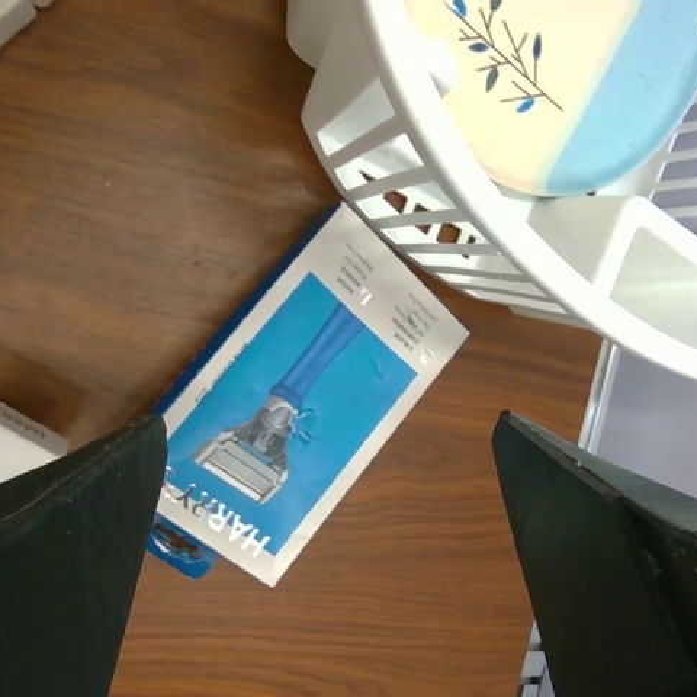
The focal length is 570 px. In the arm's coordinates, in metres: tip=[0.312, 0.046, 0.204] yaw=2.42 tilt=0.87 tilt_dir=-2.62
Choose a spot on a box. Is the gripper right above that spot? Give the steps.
Box: pixel (285, 407)
Spot straight below the gripper: (223, 374)
Offset right in the picture ≈ 0.034 m
Offset up in the picture ≈ -0.019 m
Picture right, in the arm's axes = (cos(yaw), sin(yaw)) = (cos(2.42), sin(2.42)) = (-0.751, 0.661)
Picture up, in the arm's axes = (-sin(yaw), cos(yaw)) = (-0.661, -0.751)
Move = offset right * picture right + offset up * picture up = 0.034 * (-0.751, 0.661) + (-0.019) * (-0.661, -0.751) = (-0.013, 0.037) m
Target = tip + move = (0.312, 0.046) + (-0.013, 0.037) = (0.299, 0.083) m
Distance to move = sqrt((-0.013)^2 + 0.037^2) = 0.039 m
Lined up (within 0.02 m)? 0.039 >= 0.02, so no
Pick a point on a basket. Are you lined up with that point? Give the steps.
Basket: pixel (665, 262)
Spot straight below the gripper: (223, 374)
Offset right in the picture ≈ 0.234 m
Offset up in the picture ≈ 0.061 m
Picture right, in the arm's axes = (cos(yaw), sin(yaw)) = (cos(2.42), sin(2.42)) = (-0.751, 0.661)
Picture up, in the arm's axes = (-sin(yaw), cos(yaw)) = (-0.661, -0.751)
Move = offset right * picture right + offset up * picture up = 0.234 * (-0.751, 0.661) + 0.061 * (-0.661, -0.751) = (-0.216, 0.109) m
Target = tip + move = (0.312, 0.046) + (-0.216, 0.109) = (0.096, 0.155) m
Distance to move = sqrt((-0.216)^2 + 0.109^2) = 0.242 m
Lined up (within 0.02 m)? 0.242 >= 0.02, so no
